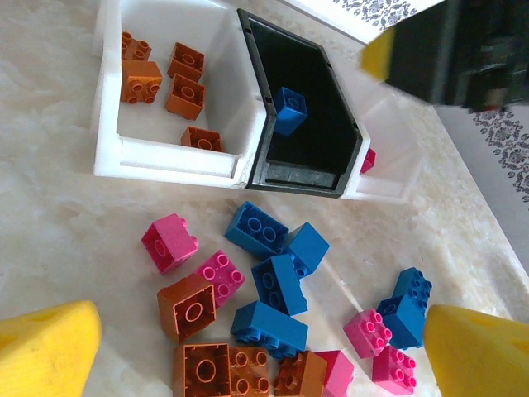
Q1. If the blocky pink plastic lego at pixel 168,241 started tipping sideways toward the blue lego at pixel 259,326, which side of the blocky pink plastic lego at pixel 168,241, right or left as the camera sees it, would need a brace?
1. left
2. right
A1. 2. right

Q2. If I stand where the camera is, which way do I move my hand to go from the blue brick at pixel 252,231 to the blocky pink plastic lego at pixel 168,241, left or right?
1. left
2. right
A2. 1. left

